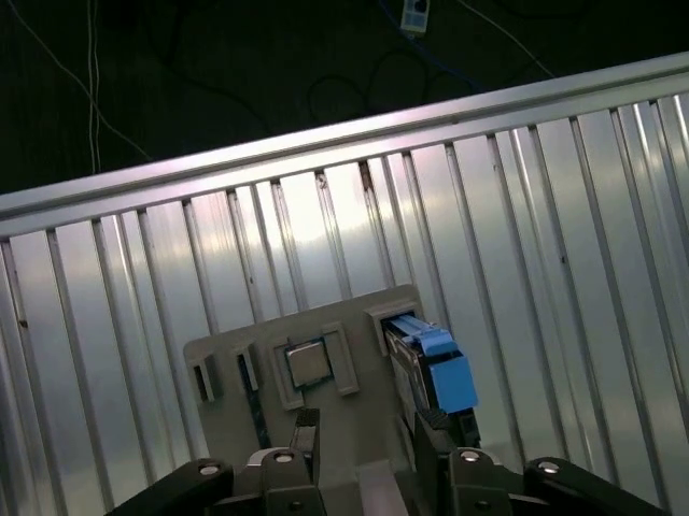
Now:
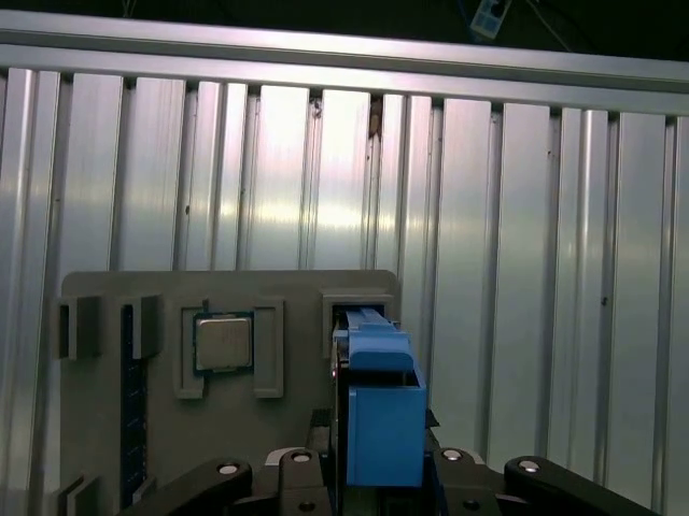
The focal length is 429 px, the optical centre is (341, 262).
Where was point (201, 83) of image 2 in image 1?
[237, 189]
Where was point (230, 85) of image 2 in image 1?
[257, 184]
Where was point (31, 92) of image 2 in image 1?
[120, 230]
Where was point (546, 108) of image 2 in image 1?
[483, 136]
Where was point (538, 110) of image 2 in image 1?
[478, 139]
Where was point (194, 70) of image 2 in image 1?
[229, 181]
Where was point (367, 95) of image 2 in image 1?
[355, 163]
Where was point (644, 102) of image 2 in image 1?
[550, 112]
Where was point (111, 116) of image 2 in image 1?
[181, 228]
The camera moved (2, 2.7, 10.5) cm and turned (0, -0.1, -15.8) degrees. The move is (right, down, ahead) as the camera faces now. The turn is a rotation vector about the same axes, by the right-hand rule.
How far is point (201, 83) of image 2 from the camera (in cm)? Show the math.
Same point in image 1: (237, 189)
Lens distortion: small
Without the rotation = (237, 189) rotated by (0, 0.1, 15.8) degrees = (262, 164)
Shift in y = 164 - 83 = 81 px
Pixels from centre = 164 - 262 = -98 px
Depth = (focal length * move down - pixels from centre * move ahead) / shift = (429 * 2.7 - (-98) * 10.5) / 81 = (1158.3 - (-1029)) / 81 = 2187.3 / 81 = 27.0 cm
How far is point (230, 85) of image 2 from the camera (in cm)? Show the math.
Same point in image 1: (257, 184)
Lens distortion: small
Without the rotation = (257, 184) rotated by (0, 0.1, 15.8) degrees = (282, 164)
Shift in y = 164 - 85 = 79 px
Pixels from centre = 164 - 262 = -98 px
Depth = (focal length * move down - pixels from centre * move ahead) / shift = (429 * 2.7 - (-98) * 10.5) / 79 = (1158.3 - (-1029)) / 79 = 2187.3 / 79 = 27.7 cm
